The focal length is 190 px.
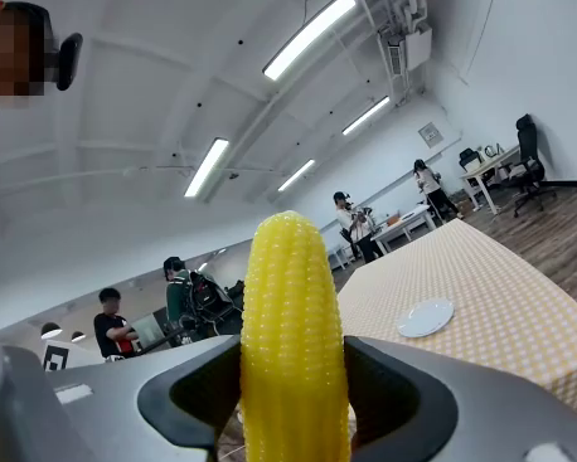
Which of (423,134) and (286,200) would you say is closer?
(423,134)

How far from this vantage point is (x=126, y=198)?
9.952 ft

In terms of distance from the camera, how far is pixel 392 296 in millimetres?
629

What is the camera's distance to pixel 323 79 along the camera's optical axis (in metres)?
2.908

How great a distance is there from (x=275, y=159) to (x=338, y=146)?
1.814 meters

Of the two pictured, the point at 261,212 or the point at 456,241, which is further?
the point at 261,212

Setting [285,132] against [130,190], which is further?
[285,132]

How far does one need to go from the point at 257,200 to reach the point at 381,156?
3.742 metres

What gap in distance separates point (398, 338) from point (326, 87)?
13.319 feet

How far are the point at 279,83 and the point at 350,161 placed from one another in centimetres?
309.2

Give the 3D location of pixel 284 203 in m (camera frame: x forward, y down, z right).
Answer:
(6.521, -0.957, -0.154)

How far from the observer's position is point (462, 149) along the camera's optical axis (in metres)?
3.342

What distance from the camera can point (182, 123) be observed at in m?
2.523

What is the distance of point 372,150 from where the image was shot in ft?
15.361

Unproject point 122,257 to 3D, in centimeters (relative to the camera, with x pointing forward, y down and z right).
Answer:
(264.4, 41.8, -282.2)

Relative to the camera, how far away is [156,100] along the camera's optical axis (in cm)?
199.5

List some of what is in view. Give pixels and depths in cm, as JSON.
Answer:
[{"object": "plate", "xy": [425, 317], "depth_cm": 39.2}]

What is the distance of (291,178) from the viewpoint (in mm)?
4685
